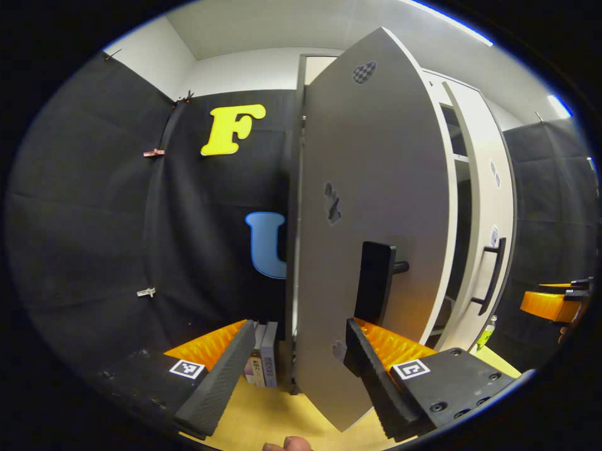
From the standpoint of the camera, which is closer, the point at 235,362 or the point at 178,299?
the point at 235,362

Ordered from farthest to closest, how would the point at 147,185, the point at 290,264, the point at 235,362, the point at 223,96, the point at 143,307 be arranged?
the point at 223,96 → the point at 147,185 → the point at 143,307 → the point at 290,264 → the point at 235,362

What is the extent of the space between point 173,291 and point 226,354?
98.1 centimetres

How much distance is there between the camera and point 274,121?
891mm

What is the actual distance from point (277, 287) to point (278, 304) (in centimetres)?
9.8

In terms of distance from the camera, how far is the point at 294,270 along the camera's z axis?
1.251 ft

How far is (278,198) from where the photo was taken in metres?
0.897

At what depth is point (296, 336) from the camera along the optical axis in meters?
0.391

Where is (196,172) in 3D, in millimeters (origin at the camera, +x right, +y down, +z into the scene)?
(-511, -296, 857)

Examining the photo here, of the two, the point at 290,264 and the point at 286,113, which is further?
the point at 286,113

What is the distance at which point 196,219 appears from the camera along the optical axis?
860 mm

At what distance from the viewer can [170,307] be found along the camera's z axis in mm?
782

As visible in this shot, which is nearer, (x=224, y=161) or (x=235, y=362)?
(x=235, y=362)

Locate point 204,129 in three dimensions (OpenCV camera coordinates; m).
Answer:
(-0.512, -0.576, 0.860)

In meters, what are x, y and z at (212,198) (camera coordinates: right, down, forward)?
(-0.415, -0.147, 0.875)

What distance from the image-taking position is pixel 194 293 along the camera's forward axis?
33.06 inches

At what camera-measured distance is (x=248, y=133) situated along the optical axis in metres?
0.887

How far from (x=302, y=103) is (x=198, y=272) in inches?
35.17

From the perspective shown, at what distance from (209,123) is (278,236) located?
782 mm

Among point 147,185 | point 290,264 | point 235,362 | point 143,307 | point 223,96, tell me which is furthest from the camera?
point 223,96

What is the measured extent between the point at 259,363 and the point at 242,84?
155.1cm

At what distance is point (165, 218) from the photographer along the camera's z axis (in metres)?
0.820

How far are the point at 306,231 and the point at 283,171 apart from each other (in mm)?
625
